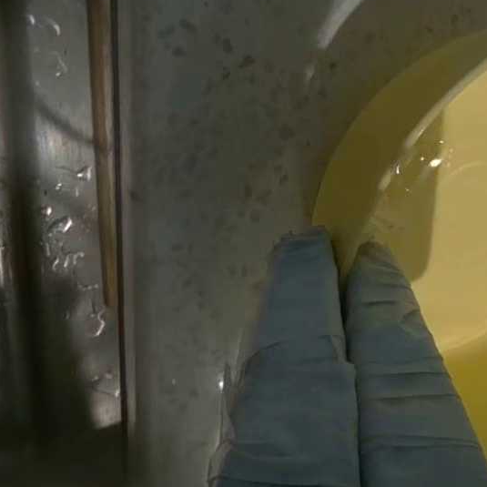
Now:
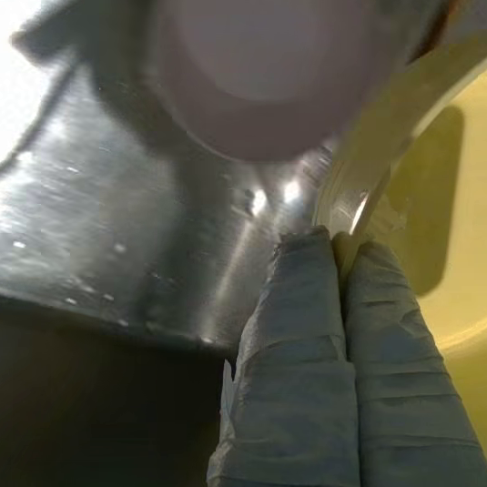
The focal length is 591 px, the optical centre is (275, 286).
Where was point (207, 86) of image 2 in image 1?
out of view
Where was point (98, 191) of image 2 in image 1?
out of view
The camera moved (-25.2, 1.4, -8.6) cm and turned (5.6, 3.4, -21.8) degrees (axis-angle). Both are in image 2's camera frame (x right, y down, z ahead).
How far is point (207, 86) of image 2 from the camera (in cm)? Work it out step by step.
In image 1: out of view, so can't triangulate
Depth ≈ 33.7 cm
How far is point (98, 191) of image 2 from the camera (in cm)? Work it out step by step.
In image 1: out of view, so can't triangulate
Depth ≈ 34.4 cm
